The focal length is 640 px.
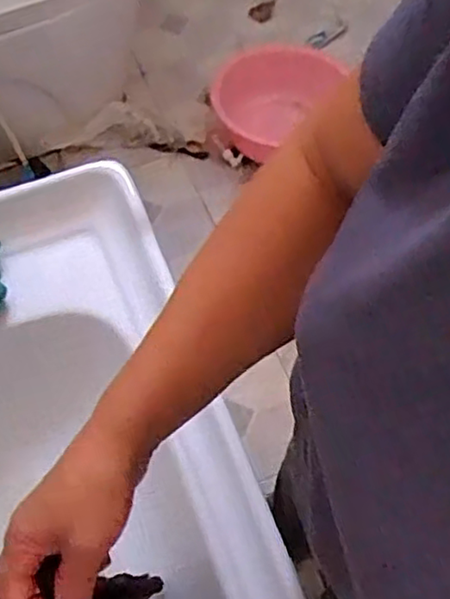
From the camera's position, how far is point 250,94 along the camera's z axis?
1.778 meters

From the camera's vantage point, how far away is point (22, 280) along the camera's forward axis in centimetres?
68.5

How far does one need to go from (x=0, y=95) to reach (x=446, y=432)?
59.99 inches

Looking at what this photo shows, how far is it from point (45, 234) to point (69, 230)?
0.027m

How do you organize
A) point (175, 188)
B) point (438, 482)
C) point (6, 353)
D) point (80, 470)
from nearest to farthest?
1. point (438, 482)
2. point (80, 470)
3. point (6, 353)
4. point (175, 188)

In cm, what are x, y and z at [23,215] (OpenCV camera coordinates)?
(-21.7, -8.9, 69.4)

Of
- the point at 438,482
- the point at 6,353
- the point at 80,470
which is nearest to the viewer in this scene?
the point at 438,482

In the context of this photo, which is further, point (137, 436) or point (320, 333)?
point (137, 436)

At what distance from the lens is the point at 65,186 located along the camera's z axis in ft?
2.300

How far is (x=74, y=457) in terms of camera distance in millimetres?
369

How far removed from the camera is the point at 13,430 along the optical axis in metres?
0.662

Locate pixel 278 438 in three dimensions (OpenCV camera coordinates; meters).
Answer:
(0.107, 0.278, 1.259)

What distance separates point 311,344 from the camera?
0.306 m

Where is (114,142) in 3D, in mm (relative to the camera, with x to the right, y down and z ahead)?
(-301, -416, 1778)

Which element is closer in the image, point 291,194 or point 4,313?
point 291,194

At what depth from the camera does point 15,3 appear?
142.8cm

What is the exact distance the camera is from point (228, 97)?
174.7cm

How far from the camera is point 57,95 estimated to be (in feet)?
5.358

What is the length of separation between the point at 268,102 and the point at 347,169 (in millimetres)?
1489

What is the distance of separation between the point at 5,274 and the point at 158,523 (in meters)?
0.314

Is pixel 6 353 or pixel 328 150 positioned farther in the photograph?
pixel 6 353

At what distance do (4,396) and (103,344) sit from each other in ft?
0.392

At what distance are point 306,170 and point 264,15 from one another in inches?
75.50
